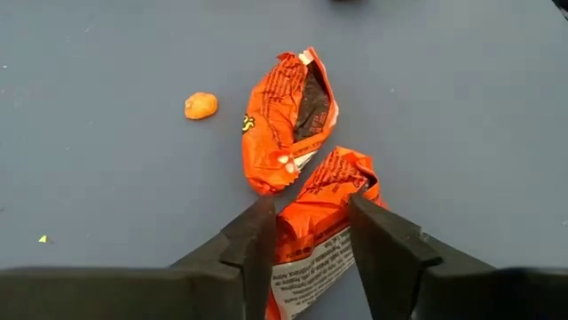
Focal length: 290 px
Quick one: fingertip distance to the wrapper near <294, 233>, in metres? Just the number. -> 0.017
